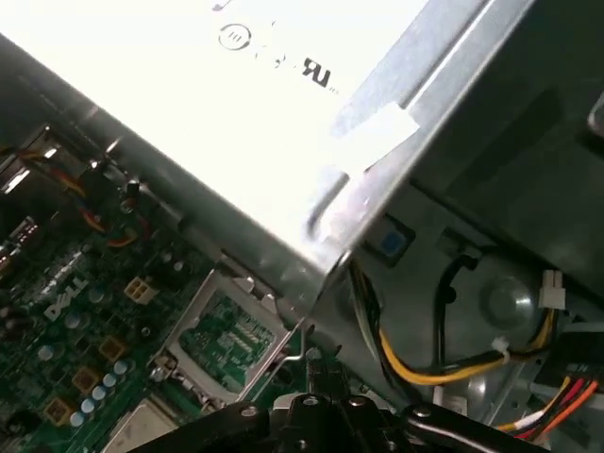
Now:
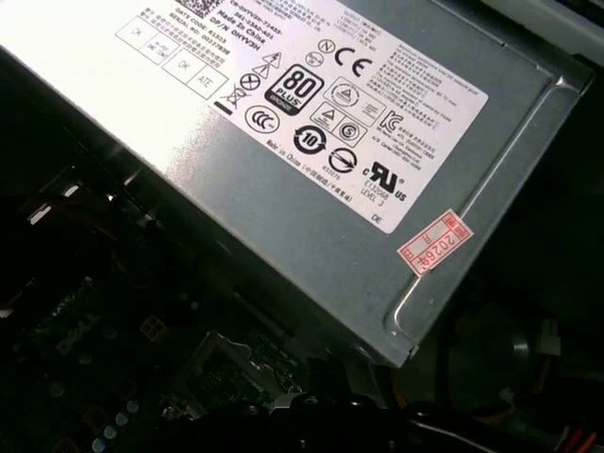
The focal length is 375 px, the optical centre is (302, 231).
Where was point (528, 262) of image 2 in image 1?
[525, 208]
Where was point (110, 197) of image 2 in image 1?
[94, 164]
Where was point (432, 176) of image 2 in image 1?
[373, 69]
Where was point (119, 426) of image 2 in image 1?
[107, 387]
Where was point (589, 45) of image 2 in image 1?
out of view
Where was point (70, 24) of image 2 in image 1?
out of view
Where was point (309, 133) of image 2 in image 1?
[234, 30]
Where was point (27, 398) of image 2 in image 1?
[19, 362]
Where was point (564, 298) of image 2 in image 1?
[567, 246]
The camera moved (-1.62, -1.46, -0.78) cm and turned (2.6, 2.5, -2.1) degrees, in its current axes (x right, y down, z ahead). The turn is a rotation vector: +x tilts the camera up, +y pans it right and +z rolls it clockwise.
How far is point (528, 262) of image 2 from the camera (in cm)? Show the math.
In image 1: (525, 208)
Lens distortion: small
Without the rotation = (525, 208) rotated by (-2.6, -2.5, 2.1) degrees = (504, 233)
Disparity in y = 233 − 262 = -29 px
Pixels from centre = 233 − 231 = 2 px
Depth = (focal length × move down − pixels from centre × move ahead) ÷ disparity = (375 × (-1.46) − 2 × (-0.78)) ÷ (-29) = (-547.5 − (-1.56)) ÷ (-29) = -545.94 ÷ (-29) = 18.8 cm
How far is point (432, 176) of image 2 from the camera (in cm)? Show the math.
In image 1: (373, 69)
Lens distortion: small
Without the rotation = (373, 69) rotated by (-2.6, -2.5, 2.1) degrees = (360, 92)
Disparity in y = 92 − 176 = -84 px
Pixels from centre = 92 − 231 = -139 px
Depth = (focal length × move down − pixels from centre × move ahead) ÷ disparity = (375 × (-1.46) − (-139) × (-0.78)) ÷ (-84) = (-547.5 − 108.42) ÷ (-84) = -655.92 ÷ (-84) = 7.8 cm
